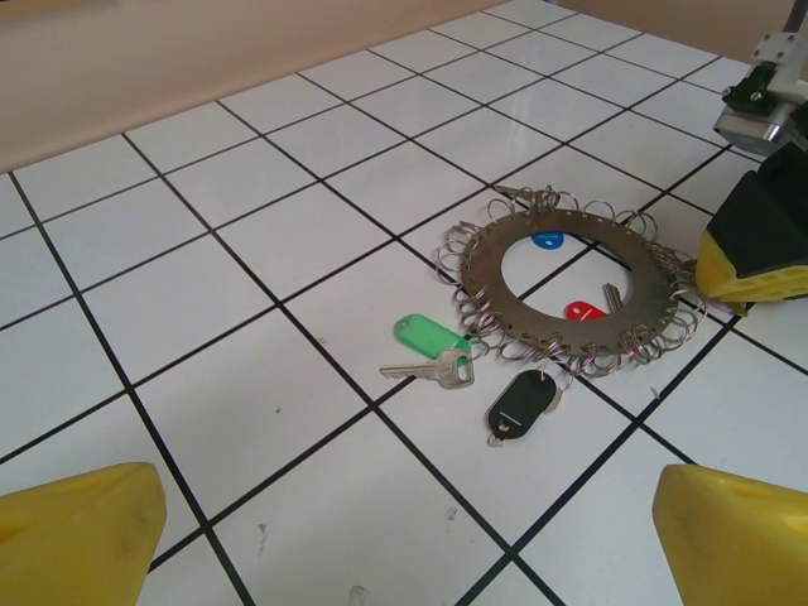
[request] Should a person facing the camera turn right to look at the black tag at (532, 392)?
[reply] no
[request] Suppose the black tag at (532, 392) were carried across to the other side of the gripper. Would the gripper then be to the left of it, as the camera sees it?
[reply] no
